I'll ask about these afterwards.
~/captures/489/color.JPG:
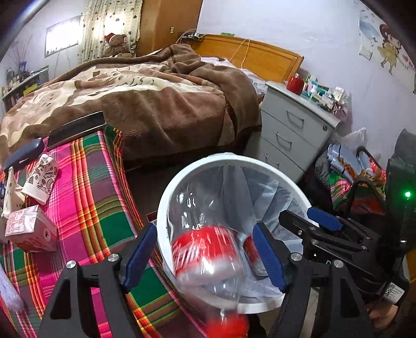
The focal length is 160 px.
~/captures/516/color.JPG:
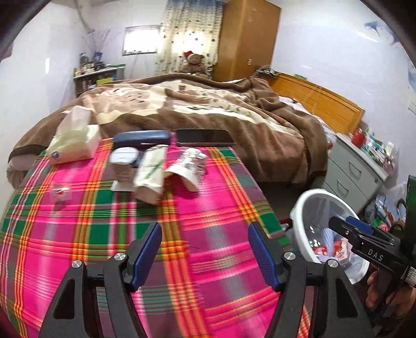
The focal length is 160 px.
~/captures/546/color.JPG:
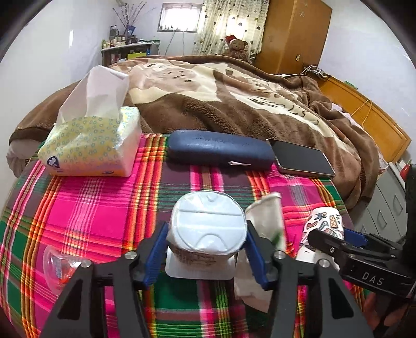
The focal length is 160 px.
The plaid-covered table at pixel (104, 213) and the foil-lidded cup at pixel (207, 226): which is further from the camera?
the plaid-covered table
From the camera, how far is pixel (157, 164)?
195 millimeters
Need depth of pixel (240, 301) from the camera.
108 millimeters
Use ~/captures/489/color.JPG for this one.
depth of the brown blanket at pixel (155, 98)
527 millimeters
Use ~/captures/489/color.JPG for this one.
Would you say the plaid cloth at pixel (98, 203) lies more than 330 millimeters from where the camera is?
no
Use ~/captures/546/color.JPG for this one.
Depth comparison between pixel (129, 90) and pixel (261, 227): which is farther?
pixel (129, 90)
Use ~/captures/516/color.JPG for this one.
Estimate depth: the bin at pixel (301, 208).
269 millimeters
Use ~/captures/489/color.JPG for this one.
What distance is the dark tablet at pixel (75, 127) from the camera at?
257 millimeters
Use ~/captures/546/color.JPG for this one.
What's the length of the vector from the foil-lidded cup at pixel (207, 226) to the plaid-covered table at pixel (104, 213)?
116 millimeters
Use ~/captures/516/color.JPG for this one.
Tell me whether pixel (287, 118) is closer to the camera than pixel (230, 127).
no
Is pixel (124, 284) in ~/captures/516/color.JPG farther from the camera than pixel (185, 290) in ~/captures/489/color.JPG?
no
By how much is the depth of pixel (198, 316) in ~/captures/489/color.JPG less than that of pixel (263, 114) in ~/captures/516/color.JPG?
756 millimeters
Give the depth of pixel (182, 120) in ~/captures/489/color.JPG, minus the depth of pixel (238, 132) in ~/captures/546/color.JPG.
220 millimeters
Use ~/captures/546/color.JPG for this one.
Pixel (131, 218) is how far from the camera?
143 millimeters
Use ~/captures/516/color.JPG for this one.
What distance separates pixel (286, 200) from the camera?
916 millimeters
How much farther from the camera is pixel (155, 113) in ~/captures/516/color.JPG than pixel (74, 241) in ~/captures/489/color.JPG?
412 millimeters
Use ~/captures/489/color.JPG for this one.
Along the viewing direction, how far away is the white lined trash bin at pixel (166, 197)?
198 millimeters
